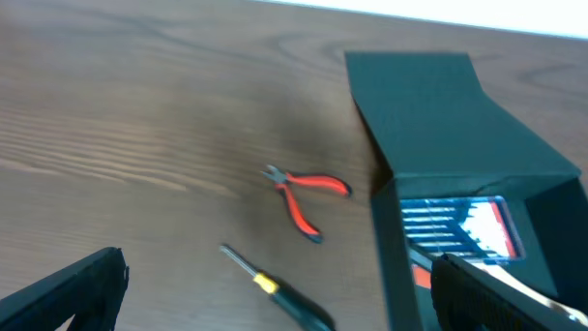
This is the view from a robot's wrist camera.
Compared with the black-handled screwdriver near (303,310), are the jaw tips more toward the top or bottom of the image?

The jaw tips are closer to the top edge than the black-handled screwdriver near (303,310).

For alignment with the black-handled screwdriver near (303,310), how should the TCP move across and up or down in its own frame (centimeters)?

Move the gripper 2.2 cm right and 19.9 cm down.

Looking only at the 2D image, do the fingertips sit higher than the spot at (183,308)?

Yes.

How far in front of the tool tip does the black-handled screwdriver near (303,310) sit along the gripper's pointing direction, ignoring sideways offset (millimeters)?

141 mm in the pointing direction.

